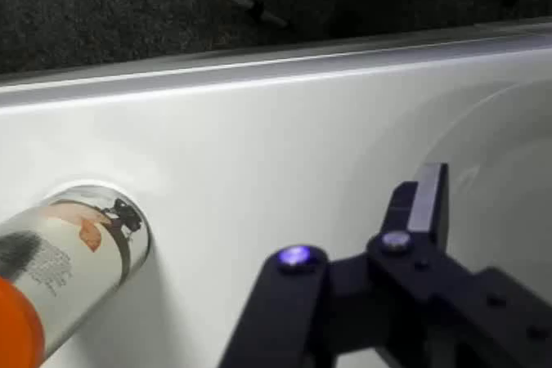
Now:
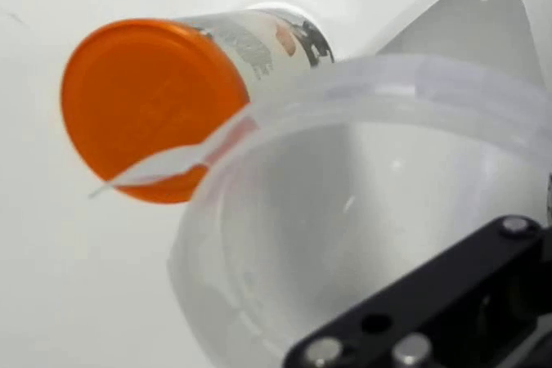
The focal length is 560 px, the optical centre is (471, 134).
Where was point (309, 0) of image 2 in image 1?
[123, 177]
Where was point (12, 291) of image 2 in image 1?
out of view
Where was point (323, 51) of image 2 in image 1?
[135, 226]
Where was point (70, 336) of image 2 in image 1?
out of view
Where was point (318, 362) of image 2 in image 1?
on the gripper
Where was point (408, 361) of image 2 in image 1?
out of view
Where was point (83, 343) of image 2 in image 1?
out of view
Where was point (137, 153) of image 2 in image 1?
out of view
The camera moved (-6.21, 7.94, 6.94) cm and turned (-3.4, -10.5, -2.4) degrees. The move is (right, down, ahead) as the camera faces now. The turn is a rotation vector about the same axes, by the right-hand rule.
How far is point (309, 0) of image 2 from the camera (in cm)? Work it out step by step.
Same point in image 1: (123, 177)
Lens distortion: small
Corrected for the turn = (123, 177) rotated by (3.4, 10.5, 2.4) degrees = (252, 130)
Disparity in y = 130 - 0 = 130 px
Pixels from centre = 130 - 134 = -4 px
Depth = (focal length × move down - pixels from centre × move ahead) / disparity = (560 × 7.94 - (-4) × 6.94) / 130 = (4446.4 - (-27.76)) / 130 = 4474.16 / 130 = 34.4 cm
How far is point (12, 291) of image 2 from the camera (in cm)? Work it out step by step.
Same point in image 1: out of view, so can't triangulate
Depth by eye ≈ 40.3 cm
